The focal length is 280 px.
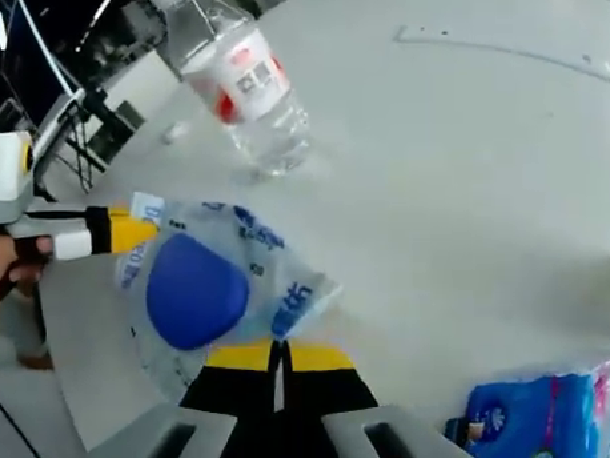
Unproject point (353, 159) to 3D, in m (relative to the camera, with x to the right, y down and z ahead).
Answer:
(0.037, -0.052, 0.205)

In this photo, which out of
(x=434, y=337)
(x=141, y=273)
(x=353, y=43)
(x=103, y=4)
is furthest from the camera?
(x=103, y=4)

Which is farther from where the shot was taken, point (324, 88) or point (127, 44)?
point (127, 44)

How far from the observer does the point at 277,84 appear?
16.6 cm

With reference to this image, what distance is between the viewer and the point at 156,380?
5.91 inches

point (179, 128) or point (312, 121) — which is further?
point (179, 128)

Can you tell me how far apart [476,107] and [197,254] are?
0.807 feet

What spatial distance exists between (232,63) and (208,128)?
20.6cm

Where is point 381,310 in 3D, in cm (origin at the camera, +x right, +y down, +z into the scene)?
(4.1, 4.4, 14.3)

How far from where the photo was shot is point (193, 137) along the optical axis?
1.082ft

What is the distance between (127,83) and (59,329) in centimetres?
175.8

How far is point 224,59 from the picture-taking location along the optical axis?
13.5cm

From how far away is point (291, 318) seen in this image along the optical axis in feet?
0.420

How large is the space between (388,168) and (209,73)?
133 millimetres

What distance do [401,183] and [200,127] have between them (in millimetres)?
278

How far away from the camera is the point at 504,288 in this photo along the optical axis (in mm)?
120

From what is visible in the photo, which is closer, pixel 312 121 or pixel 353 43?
pixel 312 121

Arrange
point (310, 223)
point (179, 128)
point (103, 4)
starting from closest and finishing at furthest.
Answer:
point (310, 223) → point (179, 128) → point (103, 4)

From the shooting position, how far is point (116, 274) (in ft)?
0.794

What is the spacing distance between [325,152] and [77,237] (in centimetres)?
20.5

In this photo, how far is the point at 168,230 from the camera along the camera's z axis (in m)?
0.217

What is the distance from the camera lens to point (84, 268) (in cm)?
28.5

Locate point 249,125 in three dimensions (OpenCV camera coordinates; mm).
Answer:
(-36, -68, 175)
